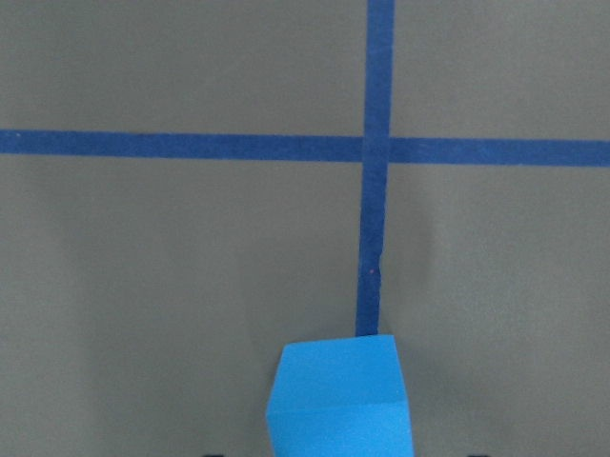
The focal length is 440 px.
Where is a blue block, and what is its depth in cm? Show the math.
Pixel: (337, 402)
Edges: (267, 408), (405, 394)
Size in the image = √((405 - 267)² + (408 - 394)²) = 139 px
Real size ≈ 4.7 cm
Depth = focal length × real size / size in the image = 440 × 4.7 / 139 = 14.9 cm
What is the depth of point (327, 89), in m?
0.169
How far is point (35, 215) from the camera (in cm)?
19.1
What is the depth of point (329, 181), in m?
0.178
